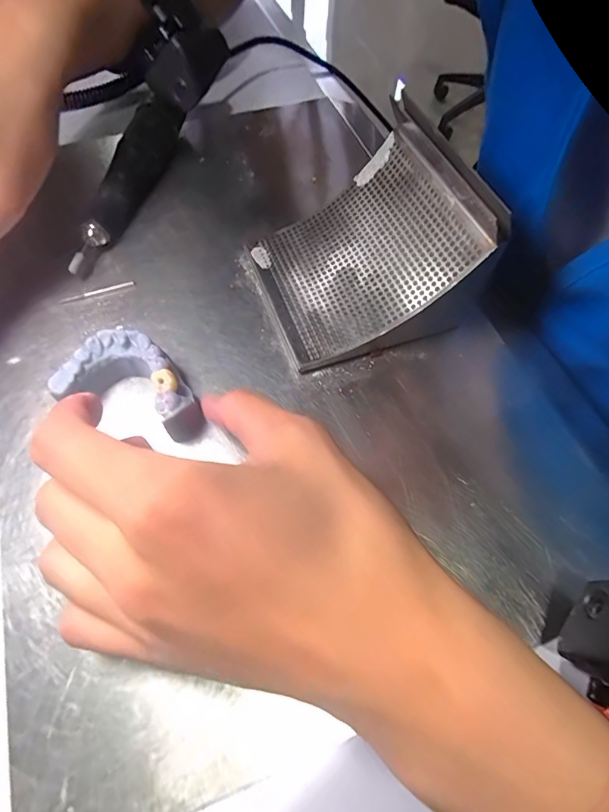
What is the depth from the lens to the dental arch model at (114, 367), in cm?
20.5
